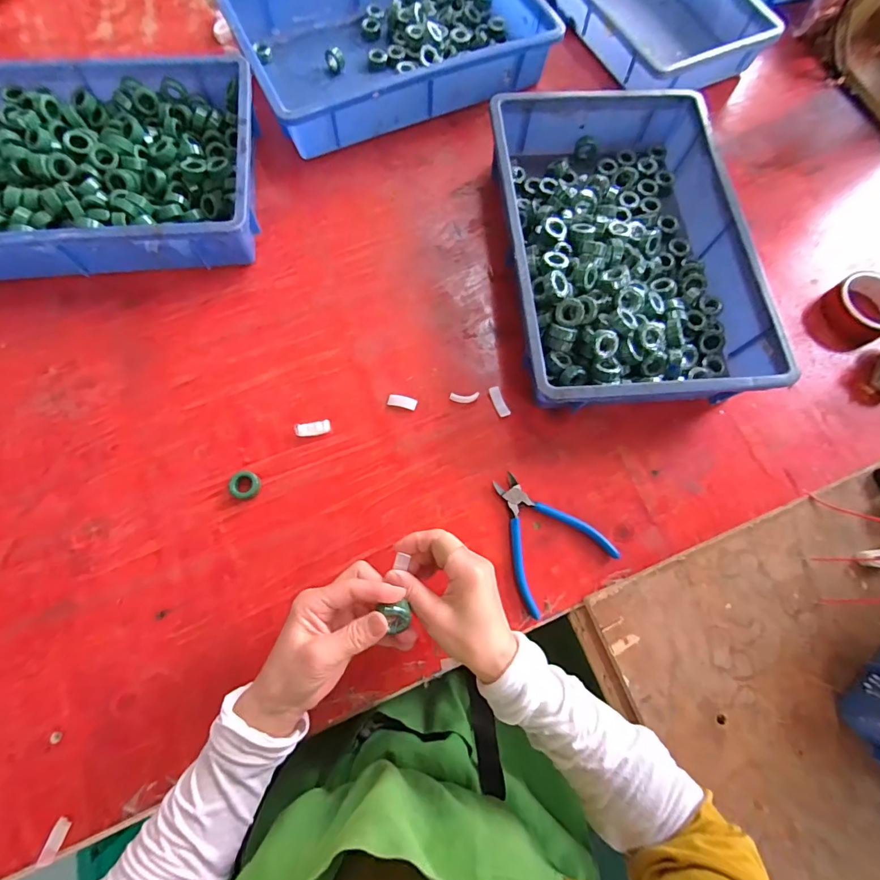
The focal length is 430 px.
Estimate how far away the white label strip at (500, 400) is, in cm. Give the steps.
Edges: (491, 386), (506, 417)
Real size across the view ~ 4.1 cm
Size in the image = sqrt((506 - 491)**2 + (417 - 386)**2) = 34 px
Depth = focal length * real size / size in the image = 430 * 4.1 / 34 = 51.9 cm
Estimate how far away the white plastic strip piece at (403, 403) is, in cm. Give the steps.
Edges: (387, 399), (417, 405)
Real size across the view ~ 3.7 cm
Size in the image = sqrt((417 - 387)**2 + (405 - 399)**2) = 31 px
Depth = focal length * real size / size in the image = 430 * 3.7 / 31 = 51.3 cm
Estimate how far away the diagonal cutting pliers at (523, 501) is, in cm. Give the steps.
Edges: (508, 473), (538, 620)
Real size across the view ~ 16.7 cm
Size in the image = sqrt((538 - 508)**2 + (620 - 473)**2) = 150 px
Depth = focal length * real size / size in the image = 430 * 16.7 / 150 = 47.9 cm
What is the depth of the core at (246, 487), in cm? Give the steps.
Edges: (227, 485), (261, 485)
Real size across the view ~ 3.7 cm
Size in the image = 261 - 227 = 34 px
Depth = focal length * real size / size in the image = 430 * 3.7 / 34 = 46.8 cm
